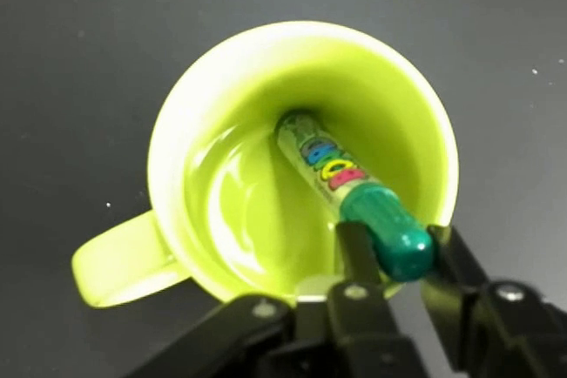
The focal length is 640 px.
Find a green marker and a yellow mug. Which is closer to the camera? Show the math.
Green marker: pixel (391, 219), depth ~ 16.3 cm
Yellow mug: pixel (238, 64), depth ~ 20.0 cm
Compare the depths: 16.3 < 20.0
Closer: green marker
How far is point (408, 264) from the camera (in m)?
0.156
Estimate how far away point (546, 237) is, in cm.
27.1
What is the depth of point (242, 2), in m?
0.286
